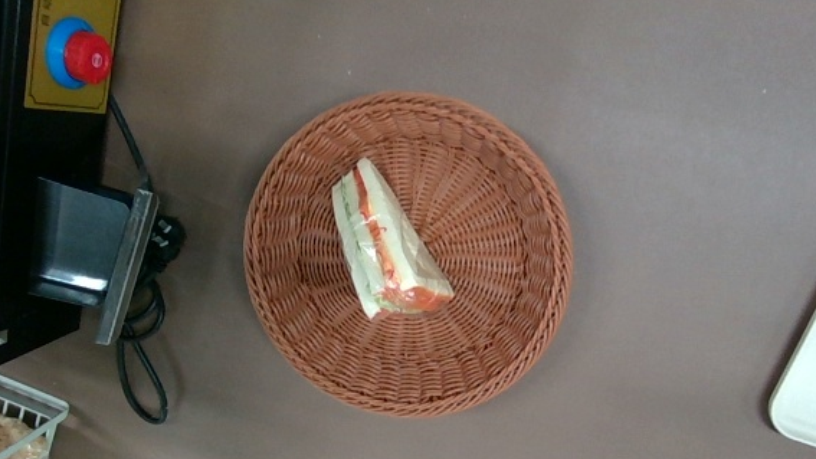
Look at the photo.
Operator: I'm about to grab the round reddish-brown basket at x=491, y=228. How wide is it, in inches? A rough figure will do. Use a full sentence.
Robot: The round reddish-brown basket at x=491, y=228 is approximately 12in in width.
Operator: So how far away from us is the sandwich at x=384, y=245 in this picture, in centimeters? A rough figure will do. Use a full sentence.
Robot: Along the camera's viewing axis, the sandwich at x=384, y=245 is 45cm out.
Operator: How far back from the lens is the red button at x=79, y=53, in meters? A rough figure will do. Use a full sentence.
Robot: In camera coordinates, the red button at x=79, y=53 has a depth of 0.47m.
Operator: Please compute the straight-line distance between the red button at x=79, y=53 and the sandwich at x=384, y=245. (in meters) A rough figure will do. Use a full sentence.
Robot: Measured point to point, the red button at x=79, y=53 and the sandwich at x=384, y=245 are 0.31m apart.
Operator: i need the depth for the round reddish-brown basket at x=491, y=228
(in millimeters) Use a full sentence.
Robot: The estimated depth of the round reddish-brown basket at x=491, y=228 from the camera is 528mm.
